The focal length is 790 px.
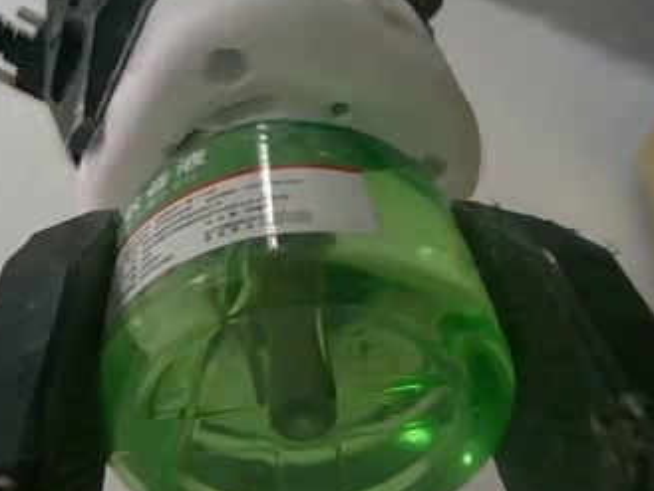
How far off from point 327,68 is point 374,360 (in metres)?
0.042

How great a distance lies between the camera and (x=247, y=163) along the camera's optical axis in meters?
0.084

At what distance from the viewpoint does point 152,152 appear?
4.21 inches

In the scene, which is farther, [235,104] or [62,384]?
[235,104]

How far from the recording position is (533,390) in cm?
7.9

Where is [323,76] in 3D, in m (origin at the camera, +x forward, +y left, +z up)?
(0.104, 0.001, 0.023)

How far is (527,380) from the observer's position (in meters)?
0.080

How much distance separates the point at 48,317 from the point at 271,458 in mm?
32

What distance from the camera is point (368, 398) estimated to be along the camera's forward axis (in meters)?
0.080

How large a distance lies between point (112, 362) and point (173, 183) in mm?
22

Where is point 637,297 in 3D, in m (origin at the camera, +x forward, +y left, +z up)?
(0.075, -0.028, -0.004)

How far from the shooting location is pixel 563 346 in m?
0.073

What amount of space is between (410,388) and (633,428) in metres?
0.021

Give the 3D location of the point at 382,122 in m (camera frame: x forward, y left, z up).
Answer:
(0.110, -0.008, 0.017)

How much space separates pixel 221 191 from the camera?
82 millimetres

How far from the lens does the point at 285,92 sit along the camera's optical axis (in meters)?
0.104

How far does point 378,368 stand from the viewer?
8.0 centimetres

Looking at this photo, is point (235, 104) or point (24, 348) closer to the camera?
point (24, 348)

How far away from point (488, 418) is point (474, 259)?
0.61 inches

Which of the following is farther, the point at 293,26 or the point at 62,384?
the point at 293,26
